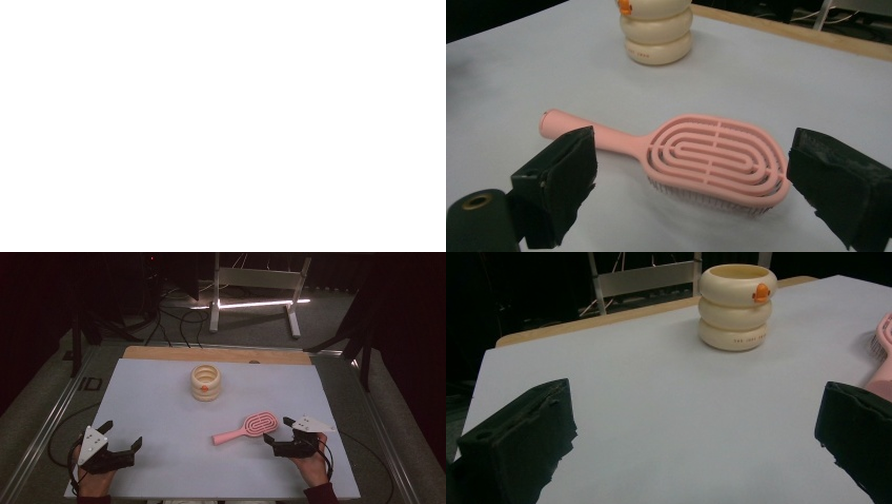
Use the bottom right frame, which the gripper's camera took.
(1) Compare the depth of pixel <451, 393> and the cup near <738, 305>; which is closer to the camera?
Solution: It's the cup near <738, 305>.
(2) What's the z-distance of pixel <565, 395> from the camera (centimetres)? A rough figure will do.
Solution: Looks like 8 centimetres.
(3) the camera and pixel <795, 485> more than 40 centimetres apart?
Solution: No
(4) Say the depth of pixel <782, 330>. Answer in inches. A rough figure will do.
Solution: About 16 inches from the camera.
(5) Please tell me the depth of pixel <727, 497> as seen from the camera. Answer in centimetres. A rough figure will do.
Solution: That's 19 centimetres.
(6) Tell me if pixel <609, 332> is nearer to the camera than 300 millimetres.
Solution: No
